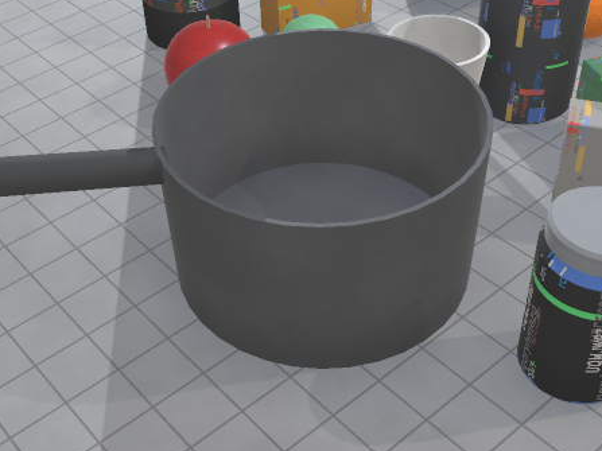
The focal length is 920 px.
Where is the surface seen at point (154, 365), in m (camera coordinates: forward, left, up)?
(0.554, 0.088, -0.084)

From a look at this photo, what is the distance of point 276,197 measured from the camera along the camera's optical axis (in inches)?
26.02

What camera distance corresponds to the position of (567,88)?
0.71 m

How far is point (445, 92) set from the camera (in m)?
0.60

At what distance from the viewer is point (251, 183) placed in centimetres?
67.3

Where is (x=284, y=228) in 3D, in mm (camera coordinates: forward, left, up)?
(474, 8, -1)

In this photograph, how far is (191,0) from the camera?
785 millimetres

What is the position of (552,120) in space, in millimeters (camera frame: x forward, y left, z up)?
(729, -196, 82)

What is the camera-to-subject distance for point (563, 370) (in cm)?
51.0

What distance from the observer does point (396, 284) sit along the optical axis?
1.685ft

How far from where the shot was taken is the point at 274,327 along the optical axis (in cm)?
53.2

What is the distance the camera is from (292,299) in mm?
511
